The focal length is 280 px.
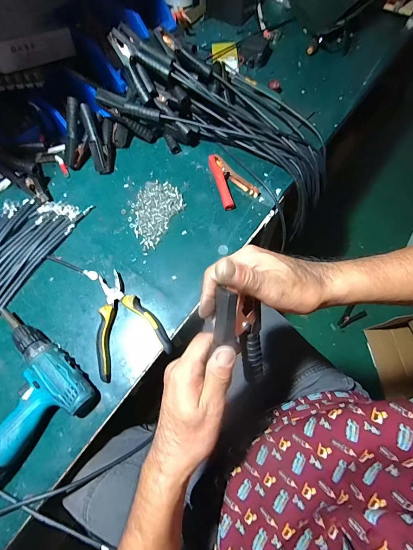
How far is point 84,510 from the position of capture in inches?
18.31

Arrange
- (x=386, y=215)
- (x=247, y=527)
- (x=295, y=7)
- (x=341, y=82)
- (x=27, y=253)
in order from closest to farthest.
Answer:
(x=247, y=527), (x=27, y=253), (x=341, y=82), (x=295, y=7), (x=386, y=215)

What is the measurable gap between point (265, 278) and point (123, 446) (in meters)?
0.487

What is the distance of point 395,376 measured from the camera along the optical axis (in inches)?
48.05

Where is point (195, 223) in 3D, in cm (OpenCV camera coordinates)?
(-2.3, -11.1, 61.1)

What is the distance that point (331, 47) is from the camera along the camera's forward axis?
2.650 feet

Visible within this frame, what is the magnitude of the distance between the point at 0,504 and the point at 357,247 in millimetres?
1566

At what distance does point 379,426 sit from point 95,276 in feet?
1.674

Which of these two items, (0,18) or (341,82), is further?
(341,82)

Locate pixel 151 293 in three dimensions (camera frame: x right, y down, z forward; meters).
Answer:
(-0.108, 0.036, 0.564)

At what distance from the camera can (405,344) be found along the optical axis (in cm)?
121.2

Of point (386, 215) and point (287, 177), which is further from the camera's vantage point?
point (386, 215)

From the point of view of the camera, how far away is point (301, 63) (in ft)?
2.613

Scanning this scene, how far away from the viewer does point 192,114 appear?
2.174 feet

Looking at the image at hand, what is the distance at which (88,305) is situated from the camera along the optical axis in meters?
0.557

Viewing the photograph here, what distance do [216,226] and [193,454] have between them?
442 mm

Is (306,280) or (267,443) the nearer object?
(306,280)

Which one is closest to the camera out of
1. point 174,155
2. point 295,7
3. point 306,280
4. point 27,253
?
point 306,280

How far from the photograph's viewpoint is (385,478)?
0.220m

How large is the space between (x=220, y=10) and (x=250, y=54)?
293mm

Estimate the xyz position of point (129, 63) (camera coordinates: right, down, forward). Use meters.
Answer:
(-0.158, -0.433, 0.586)

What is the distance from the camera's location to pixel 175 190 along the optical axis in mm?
640

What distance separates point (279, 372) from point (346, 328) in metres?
0.938
